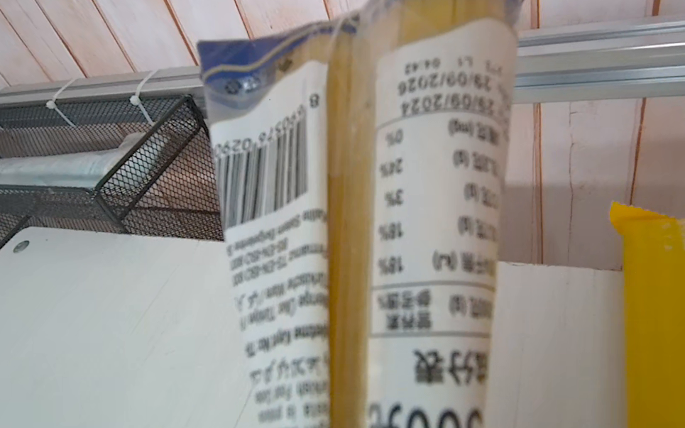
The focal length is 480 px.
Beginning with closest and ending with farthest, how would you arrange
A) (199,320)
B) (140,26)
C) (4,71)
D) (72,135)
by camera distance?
(199,320), (140,26), (72,135), (4,71)

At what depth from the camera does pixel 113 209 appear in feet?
1.070

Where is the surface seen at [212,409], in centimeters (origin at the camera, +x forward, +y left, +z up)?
(21.2, 5.7, -8.2)

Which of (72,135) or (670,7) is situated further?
(72,135)

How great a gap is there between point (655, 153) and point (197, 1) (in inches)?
14.18

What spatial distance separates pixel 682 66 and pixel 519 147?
127 mm

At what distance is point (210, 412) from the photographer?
0.695ft

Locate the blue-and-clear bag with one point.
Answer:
(355, 250)

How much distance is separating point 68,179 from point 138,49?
0.447 ft

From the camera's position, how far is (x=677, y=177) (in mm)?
328

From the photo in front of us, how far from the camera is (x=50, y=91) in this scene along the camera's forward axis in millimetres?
466

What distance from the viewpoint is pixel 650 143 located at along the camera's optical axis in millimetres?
323

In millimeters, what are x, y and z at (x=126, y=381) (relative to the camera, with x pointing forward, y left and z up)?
(239, 106, -78)

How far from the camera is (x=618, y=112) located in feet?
1.050

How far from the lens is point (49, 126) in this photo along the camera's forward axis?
0.474 metres

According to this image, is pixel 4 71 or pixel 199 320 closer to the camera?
pixel 199 320

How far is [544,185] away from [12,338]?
1.241ft

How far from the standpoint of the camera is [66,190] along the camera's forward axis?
1.069 ft
